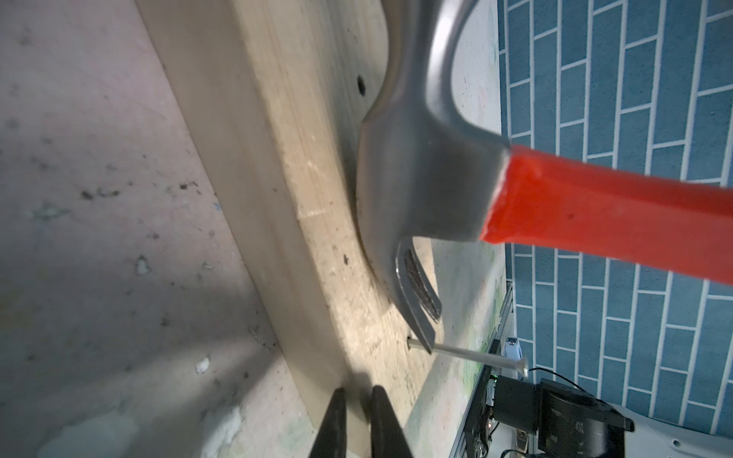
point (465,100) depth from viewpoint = 31.4 centimetres.
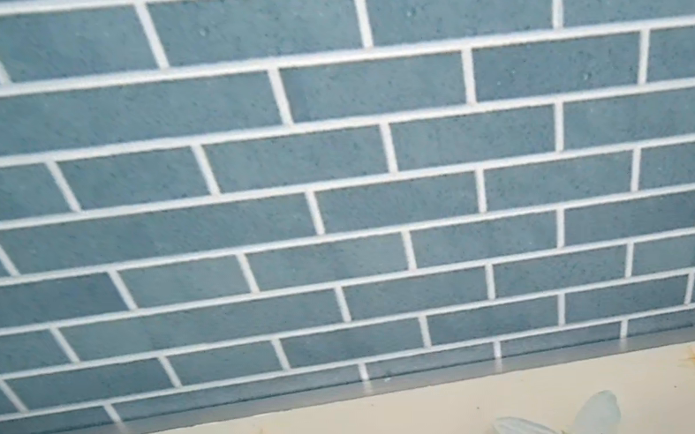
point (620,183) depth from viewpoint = 45.7 centimetres.
